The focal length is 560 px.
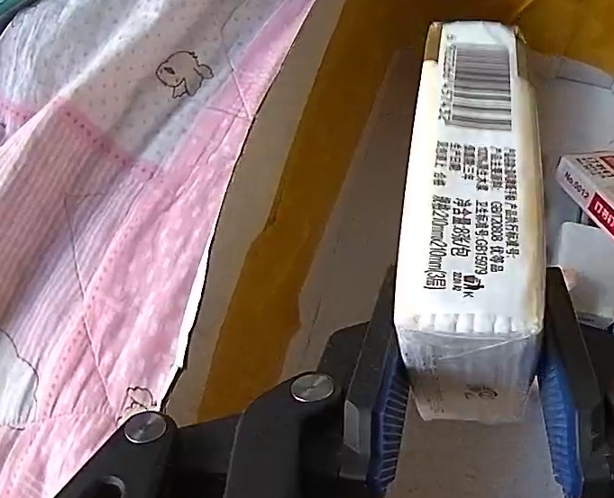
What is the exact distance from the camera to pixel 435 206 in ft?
0.292

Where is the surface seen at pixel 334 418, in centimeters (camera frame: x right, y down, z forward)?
(0.3, 2.6, 8.4)

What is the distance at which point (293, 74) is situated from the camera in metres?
0.170

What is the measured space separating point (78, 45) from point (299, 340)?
227 mm

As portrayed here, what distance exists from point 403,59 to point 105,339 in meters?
0.218

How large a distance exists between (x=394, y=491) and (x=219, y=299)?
122 millimetres

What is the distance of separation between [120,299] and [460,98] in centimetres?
22.2

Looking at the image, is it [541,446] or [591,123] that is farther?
[591,123]

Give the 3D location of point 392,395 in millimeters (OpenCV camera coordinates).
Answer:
(13, 24, 89)

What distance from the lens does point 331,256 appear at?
0.840 ft

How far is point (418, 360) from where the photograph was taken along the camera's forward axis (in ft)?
0.299

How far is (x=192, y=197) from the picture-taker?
29.0 cm

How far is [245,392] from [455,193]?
12.2 cm

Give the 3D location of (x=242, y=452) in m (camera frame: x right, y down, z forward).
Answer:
(-0.010, 0.029, 0.075)

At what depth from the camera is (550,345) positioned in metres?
0.086

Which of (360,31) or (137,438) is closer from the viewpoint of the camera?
(137,438)

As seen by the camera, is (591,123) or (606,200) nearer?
(606,200)

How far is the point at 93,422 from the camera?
0.248 metres

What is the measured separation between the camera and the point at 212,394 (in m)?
0.162

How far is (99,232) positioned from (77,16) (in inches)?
5.47

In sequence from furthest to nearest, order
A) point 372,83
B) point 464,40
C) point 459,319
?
point 372,83 > point 464,40 > point 459,319

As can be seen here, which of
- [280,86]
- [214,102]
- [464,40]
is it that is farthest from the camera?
[214,102]

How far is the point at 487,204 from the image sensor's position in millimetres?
86
